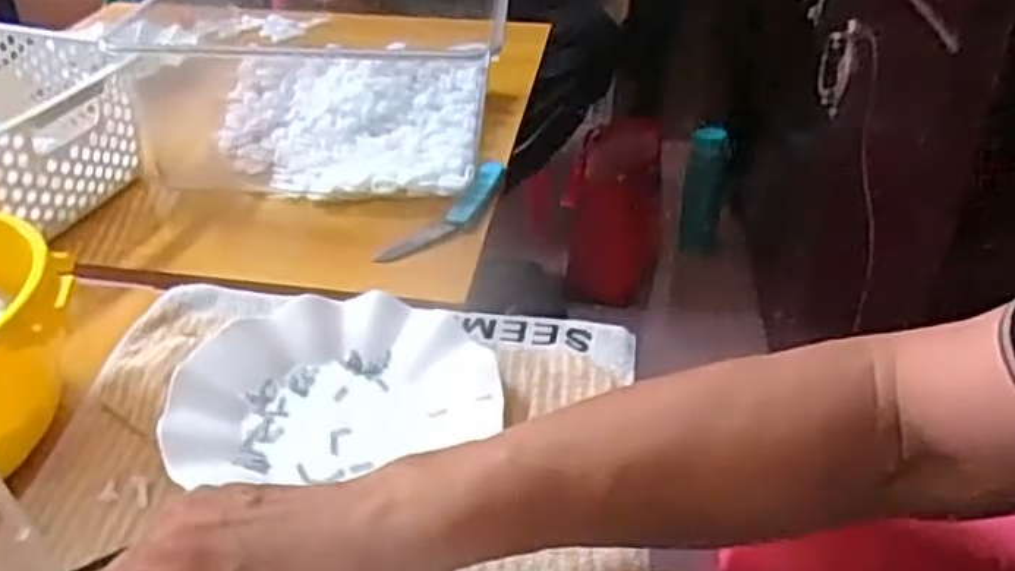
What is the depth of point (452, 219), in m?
0.696
